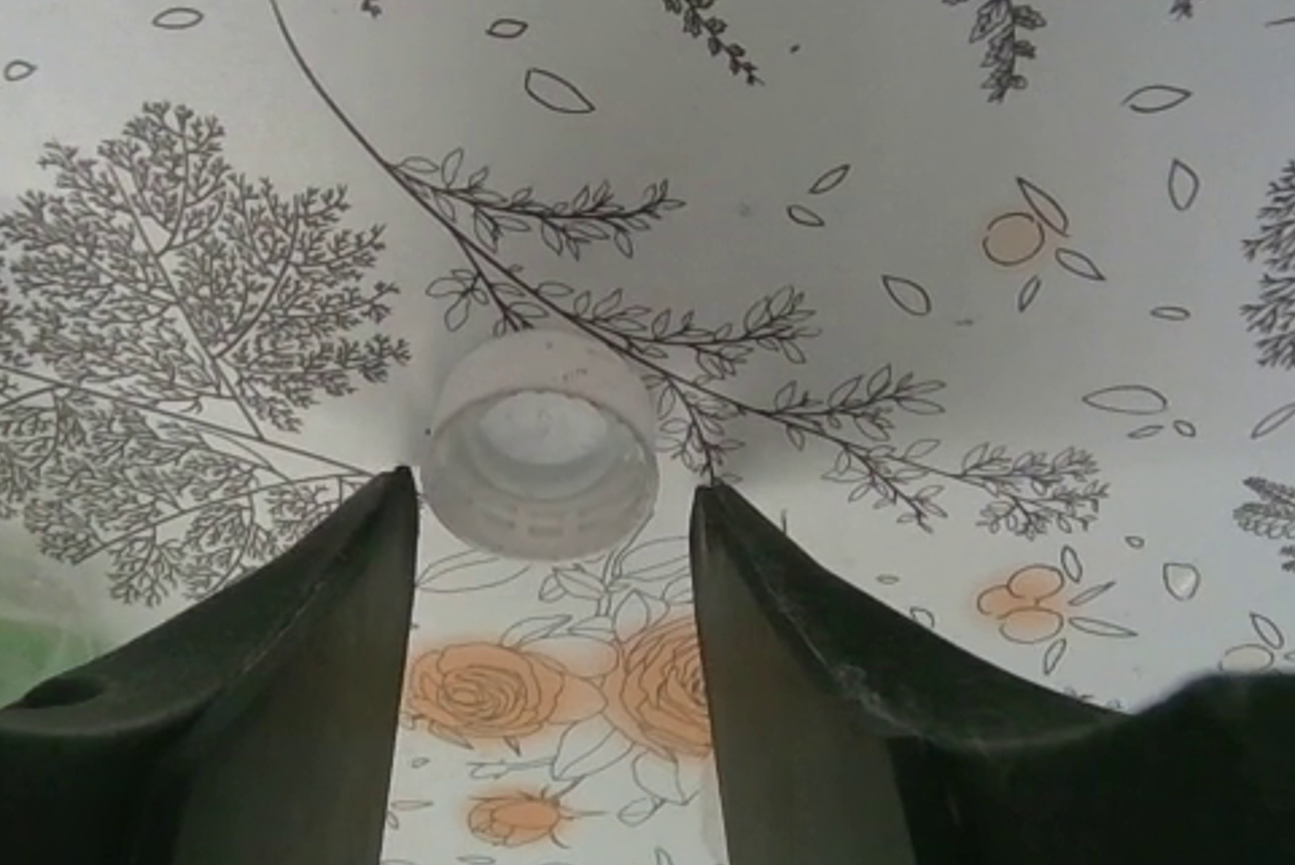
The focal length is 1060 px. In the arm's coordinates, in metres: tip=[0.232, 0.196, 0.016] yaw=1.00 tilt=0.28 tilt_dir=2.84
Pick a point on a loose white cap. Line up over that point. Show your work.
Loose white cap: at (539, 435)
Spot straight below the gripper: (554, 492)
Gap right in the picture ≈ -0.002 m
Gap up in the picture ≈ 0.008 m
Picture right, in the arm's axes = (cos(yaw), sin(yaw)) = (cos(1.00), sin(1.00)) = (0.540, 0.841)
Picture up, in the arm's axes = (-sin(yaw), cos(yaw)) = (-0.841, 0.540)
Move = gap right * picture right + gap up * picture up = -0.002 * (0.540, 0.841) + 0.008 * (-0.841, 0.540) = (-0.008, 0.003) m
Goal = tip + move = (0.232, 0.196) + (-0.008, 0.003) = (0.224, 0.199) m
Distance to move = sqrt((-0.008)^2 + 0.003^2) = 0.009 m
Lined up to begin with (within 0.02 m)? 0.009 < 0.02, so yes
